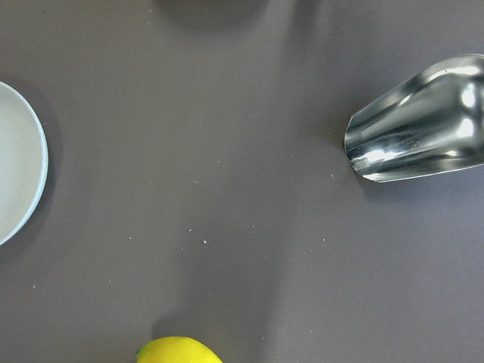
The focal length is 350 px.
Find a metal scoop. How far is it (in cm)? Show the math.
Pixel: (416, 121)
Endpoints: (409, 79), (426, 175)
Span in pixels = √((426 − 409)² + (175 − 79)²) = 97 px
Actual span ≈ 8.8 cm
Distance = focal length × actual span / span in pixels = 350 × 8.8 / 97 = 31.8 cm
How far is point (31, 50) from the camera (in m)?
0.407
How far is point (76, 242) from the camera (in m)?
0.374
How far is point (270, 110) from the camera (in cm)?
35.9
